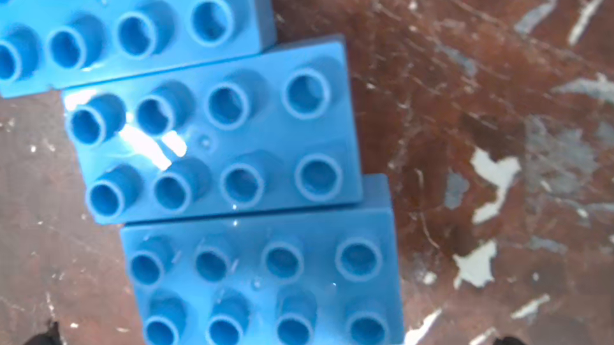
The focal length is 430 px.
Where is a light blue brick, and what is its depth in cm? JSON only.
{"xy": [273, 280], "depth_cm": 9.8}
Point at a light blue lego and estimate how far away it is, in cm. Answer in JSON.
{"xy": [227, 136], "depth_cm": 9.2}
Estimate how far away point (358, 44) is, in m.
0.10
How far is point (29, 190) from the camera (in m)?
0.13
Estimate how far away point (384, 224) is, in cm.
9.0
